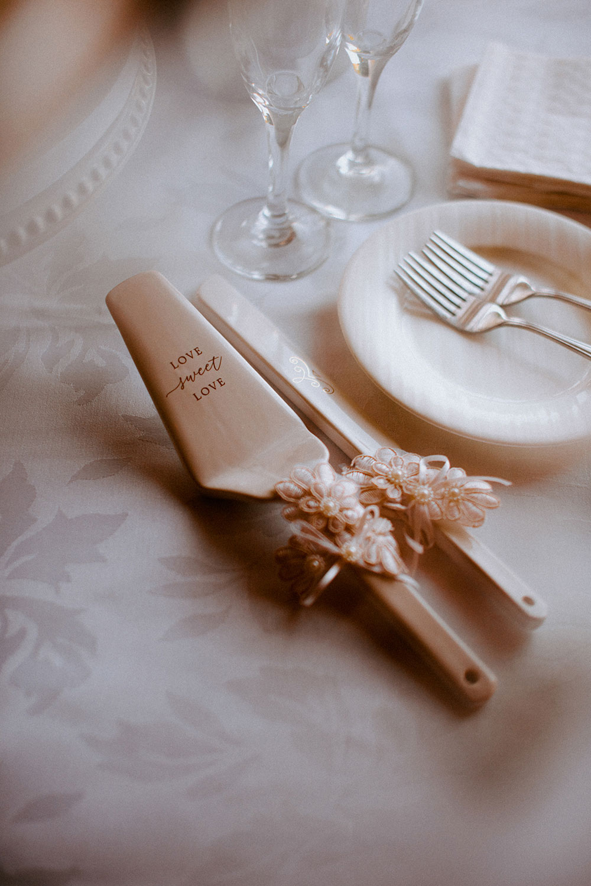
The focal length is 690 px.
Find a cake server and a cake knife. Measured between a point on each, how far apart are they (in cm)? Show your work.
Cake server: at (255, 442), depth: about 29.2 cm
Cake knife: at (348, 429), depth: about 30.8 cm
Difference in the image plane: about 4.1 cm
Depth difference = 30.8 - 29.2 = 1.6 cm
Straight-line distance = sqrt(difference in the image plane^2 + depth difference^2) = sqrt(4.1^2 + 1.6^2) = 4.4 cm
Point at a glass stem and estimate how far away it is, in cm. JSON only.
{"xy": [278, 182], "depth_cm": 39.3}
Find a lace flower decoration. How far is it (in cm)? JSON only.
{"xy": [337, 551], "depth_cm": 25.8}
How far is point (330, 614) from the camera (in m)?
0.269
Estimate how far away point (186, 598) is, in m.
0.275
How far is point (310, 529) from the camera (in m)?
0.264
